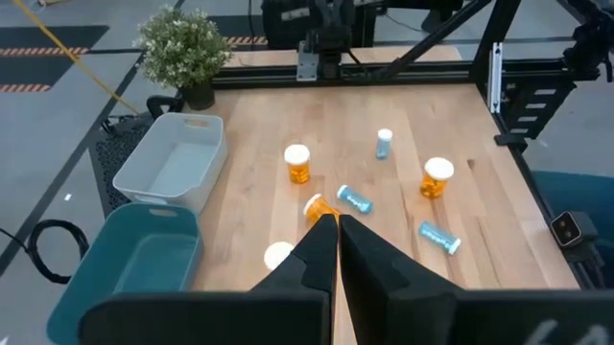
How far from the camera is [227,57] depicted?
66.8cm

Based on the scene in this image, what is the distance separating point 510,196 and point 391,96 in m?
0.341

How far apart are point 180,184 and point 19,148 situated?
6.669 feet

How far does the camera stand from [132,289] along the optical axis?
477 millimetres

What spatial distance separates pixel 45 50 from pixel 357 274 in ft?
12.010

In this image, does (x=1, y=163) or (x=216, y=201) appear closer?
(x=216, y=201)

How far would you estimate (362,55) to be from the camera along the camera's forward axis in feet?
2.812

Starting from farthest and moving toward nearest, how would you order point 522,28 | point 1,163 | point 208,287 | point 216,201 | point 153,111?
point 522,28 → point 1,163 → point 153,111 → point 216,201 → point 208,287

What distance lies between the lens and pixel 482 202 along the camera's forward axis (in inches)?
21.51

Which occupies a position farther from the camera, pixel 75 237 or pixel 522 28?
pixel 522 28

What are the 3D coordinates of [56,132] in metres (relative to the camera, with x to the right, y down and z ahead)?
(-1.636, -0.276, 1.982)

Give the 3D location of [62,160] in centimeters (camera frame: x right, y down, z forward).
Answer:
(-146.2, -8.9, 182.0)

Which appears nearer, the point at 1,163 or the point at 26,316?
the point at 26,316

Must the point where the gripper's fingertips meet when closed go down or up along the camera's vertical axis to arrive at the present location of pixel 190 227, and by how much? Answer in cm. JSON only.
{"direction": "down", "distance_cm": 6.6}

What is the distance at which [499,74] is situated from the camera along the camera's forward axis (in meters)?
0.687

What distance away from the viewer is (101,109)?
2.116 metres

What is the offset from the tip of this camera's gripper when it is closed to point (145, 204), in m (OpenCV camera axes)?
(-0.267, 0.026, 0.373)

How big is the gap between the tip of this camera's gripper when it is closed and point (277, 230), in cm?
43.4

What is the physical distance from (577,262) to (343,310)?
0.362 metres

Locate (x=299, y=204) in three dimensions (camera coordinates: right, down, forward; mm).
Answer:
(-18, 53, 563)

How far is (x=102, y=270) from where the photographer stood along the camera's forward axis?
17.85 inches

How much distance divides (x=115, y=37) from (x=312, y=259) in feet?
11.444

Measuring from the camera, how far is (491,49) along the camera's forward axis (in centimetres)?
68.7

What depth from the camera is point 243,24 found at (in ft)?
8.908

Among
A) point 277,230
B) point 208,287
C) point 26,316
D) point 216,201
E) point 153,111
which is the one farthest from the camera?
point 26,316

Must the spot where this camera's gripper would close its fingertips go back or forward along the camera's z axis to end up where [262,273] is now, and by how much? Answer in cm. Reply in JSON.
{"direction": "forward", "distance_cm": 37.5}

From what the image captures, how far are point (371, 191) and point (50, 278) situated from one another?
1317 mm
